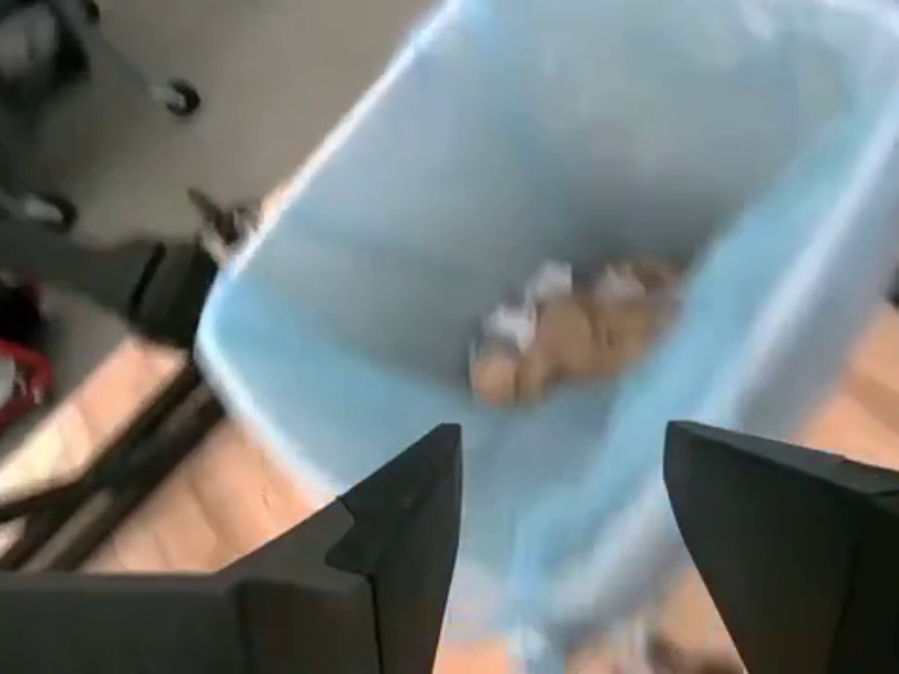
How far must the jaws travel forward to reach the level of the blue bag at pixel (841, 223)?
7.0 centimeters
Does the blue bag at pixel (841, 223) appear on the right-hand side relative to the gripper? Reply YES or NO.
YES
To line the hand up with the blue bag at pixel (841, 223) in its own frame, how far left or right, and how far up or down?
right: 8.1 centimeters and up: 2.8 centimeters
